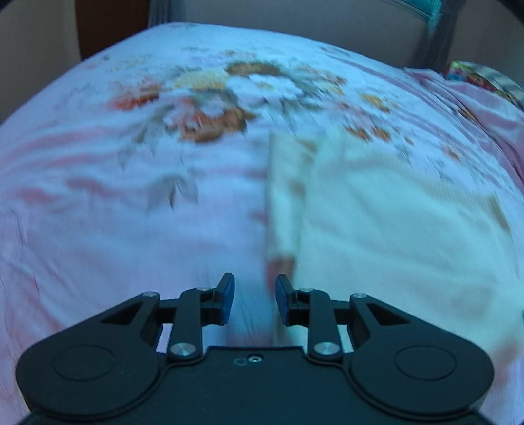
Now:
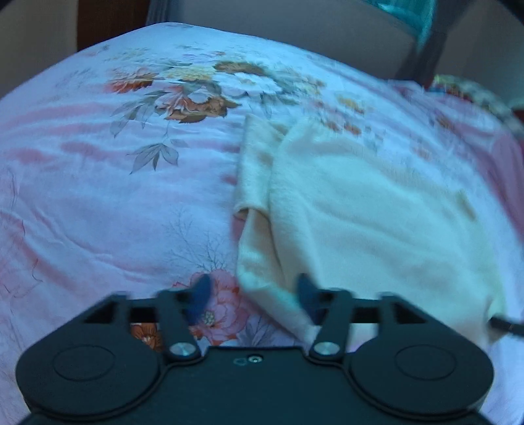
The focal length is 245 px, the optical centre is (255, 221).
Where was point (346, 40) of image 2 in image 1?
[357, 27]
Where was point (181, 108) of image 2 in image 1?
[194, 125]
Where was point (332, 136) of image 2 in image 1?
[365, 148]
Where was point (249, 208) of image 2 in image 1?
[284, 256]
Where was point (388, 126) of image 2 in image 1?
[415, 124]
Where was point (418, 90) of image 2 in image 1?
[436, 79]
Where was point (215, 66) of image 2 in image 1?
[226, 69]
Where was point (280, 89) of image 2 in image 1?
[300, 91]
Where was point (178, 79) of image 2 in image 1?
[188, 89]
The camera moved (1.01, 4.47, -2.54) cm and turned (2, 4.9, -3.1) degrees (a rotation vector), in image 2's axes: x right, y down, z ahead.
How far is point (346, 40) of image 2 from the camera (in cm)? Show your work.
In image 1: (357, 27)
Lens distortion: too large to triangulate
Depth by eye ~ 127.3 cm
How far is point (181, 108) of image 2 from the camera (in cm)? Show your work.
In image 1: (194, 125)
Lens distortion: too large to triangulate
Depth by eye ~ 31.4 cm
